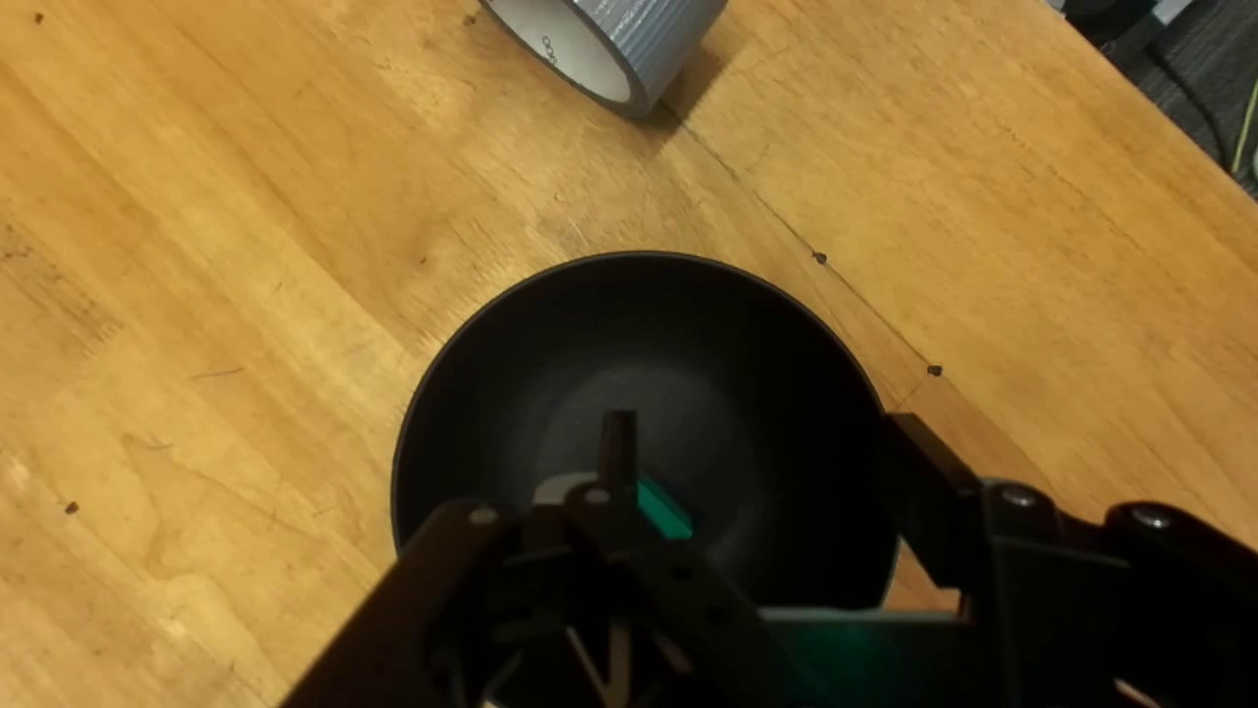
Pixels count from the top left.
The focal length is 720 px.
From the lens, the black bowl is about 294 mm away.
